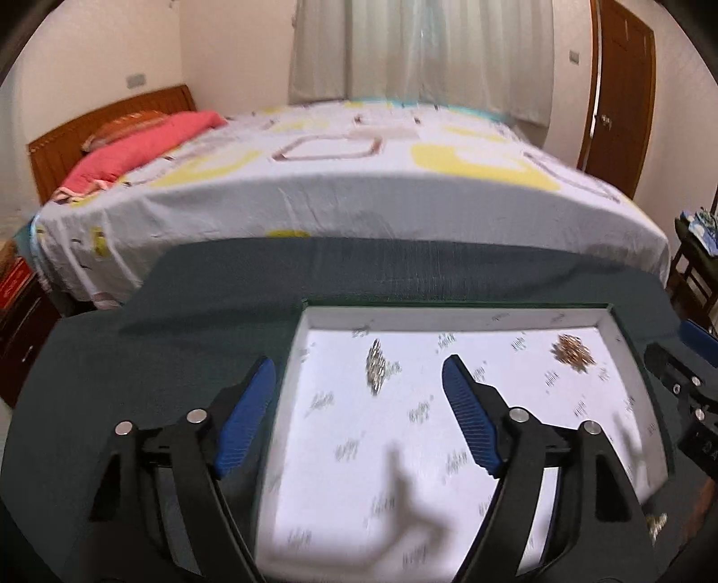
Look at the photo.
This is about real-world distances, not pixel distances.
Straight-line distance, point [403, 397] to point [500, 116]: 178.6 cm.
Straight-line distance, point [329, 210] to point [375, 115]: 77.1 cm.
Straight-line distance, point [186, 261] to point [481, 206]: 44.8 cm.
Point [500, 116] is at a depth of 129.0 cm.
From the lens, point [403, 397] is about 19.6 cm away.
